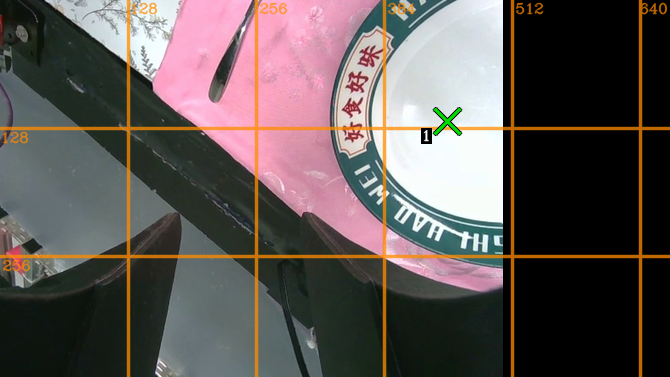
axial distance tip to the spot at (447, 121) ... 86mm.
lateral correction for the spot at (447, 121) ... Right: 135mm.
